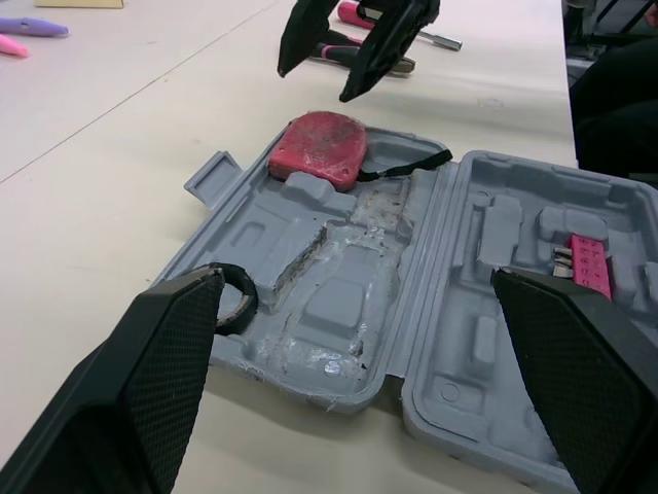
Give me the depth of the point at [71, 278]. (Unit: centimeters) Estimated at 23.1 cm.
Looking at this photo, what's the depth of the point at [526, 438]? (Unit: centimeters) 16.0 cm, roughly.
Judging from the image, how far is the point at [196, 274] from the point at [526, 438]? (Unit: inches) They're about 5.7 in apart.
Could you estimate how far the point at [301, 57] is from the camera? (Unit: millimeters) About 253 mm from the camera.
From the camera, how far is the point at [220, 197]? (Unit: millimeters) 243 mm or so.
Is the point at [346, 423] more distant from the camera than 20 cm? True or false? False.
